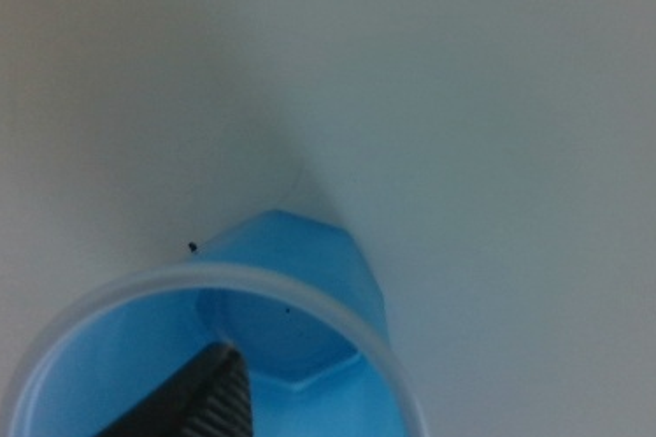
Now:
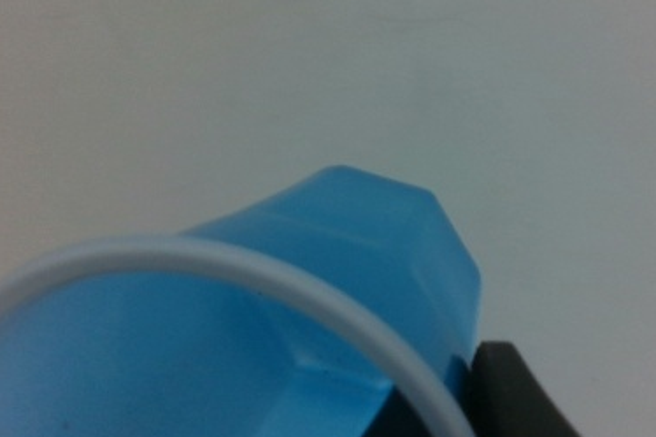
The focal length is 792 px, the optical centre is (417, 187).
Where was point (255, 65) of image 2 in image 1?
out of view
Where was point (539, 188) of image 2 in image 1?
out of view
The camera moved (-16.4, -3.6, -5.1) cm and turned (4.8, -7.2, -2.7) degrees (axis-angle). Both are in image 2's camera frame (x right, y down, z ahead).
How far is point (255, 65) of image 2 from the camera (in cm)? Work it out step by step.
Same point in image 1: out of view, so can't triangulate
Estimated depth ≈ 28.1 cm
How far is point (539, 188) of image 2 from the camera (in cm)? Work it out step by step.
Same point in image 1: out of view, so can't triangulate
Estimated depth ≈ 27.4 cm
